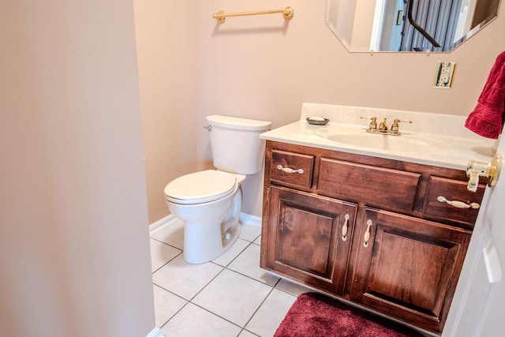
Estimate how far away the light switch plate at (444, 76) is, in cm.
141.5
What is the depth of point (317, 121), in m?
1.654
